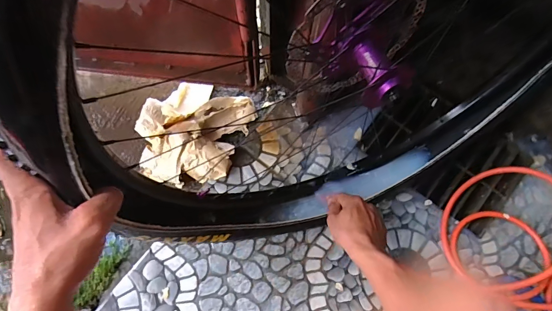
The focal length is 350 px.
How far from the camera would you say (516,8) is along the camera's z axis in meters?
0.573

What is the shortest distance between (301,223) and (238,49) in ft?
1.065

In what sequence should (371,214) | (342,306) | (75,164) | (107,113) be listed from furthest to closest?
(107,113) → (342,306) → (371,214) → (75,164)

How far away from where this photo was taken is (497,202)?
703 millimetres

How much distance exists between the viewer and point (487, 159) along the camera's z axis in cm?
73.3

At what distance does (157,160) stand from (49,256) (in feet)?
1.396

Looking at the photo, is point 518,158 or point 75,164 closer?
point 75,164

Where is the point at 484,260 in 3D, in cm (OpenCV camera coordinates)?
(39.0, 19.8, 65.9)

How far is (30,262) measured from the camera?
26.0 cm

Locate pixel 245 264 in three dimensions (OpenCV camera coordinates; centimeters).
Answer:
(-5.6, 19.9, 63.5)

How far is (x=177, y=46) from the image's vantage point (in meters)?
0.649

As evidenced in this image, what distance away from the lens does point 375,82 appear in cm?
37.2

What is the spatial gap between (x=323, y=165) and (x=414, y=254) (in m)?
0.241

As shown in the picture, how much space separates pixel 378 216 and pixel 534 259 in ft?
1.158

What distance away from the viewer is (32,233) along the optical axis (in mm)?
263

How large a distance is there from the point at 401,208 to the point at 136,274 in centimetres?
51.2

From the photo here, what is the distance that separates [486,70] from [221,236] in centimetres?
55.7

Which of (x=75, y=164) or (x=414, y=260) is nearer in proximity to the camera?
(x=75, y=164)

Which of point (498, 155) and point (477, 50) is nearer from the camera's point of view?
point (477, 50)

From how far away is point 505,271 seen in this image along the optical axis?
66.2cm

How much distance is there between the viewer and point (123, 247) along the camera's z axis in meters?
0.659

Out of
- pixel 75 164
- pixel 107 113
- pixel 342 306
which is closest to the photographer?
pixel 75 164

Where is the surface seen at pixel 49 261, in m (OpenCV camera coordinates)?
(-0.171, 0.080, 0.259)
